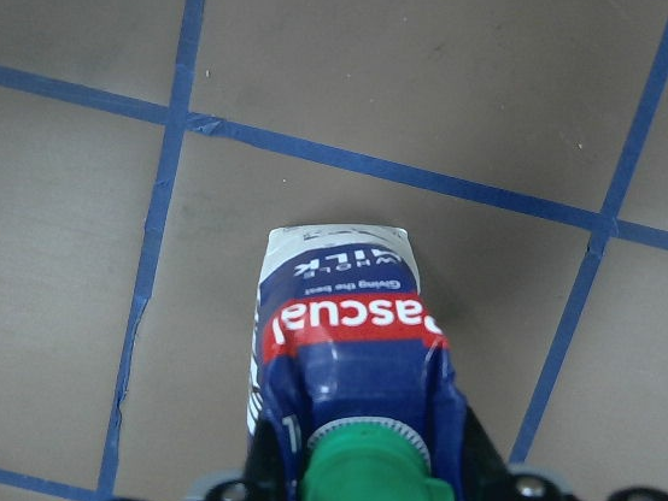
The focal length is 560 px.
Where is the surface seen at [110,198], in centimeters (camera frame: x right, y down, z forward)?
(-12.1, -2.8, 30.0)

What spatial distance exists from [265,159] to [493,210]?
0.12 metres

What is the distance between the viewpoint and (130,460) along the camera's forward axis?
1.118 feet

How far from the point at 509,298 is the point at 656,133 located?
0.378 ft

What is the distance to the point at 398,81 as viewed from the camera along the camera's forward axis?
0.29 metres

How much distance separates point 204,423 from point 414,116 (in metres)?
0.21

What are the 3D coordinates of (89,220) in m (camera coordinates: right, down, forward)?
(-0.133, -0.016, 0.303)

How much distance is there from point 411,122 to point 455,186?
0.136 ft

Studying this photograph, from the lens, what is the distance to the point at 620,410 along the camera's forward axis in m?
0.34

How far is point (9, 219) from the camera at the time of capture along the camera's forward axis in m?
0.30

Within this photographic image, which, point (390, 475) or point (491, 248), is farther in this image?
point (491, 248)

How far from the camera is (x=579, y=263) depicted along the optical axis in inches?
12.28

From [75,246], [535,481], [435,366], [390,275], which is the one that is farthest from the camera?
[75,246]

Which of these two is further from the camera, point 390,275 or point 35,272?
point 35,272

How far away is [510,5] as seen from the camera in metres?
0.28

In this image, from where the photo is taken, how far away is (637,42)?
0.28 m

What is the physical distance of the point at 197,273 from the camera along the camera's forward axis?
0.31 meters

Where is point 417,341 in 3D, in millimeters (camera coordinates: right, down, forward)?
(22, 24, 146)

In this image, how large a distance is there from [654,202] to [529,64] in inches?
4.02

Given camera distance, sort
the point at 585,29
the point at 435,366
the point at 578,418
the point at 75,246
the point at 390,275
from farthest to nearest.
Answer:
the point at 578,418, the point at 75,246, the point at 585,29, the point at 390,275, the point at 435,366

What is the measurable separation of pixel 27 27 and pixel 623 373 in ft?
1.23

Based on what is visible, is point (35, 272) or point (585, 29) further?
point (35, 272)

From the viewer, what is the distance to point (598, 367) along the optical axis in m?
0.33
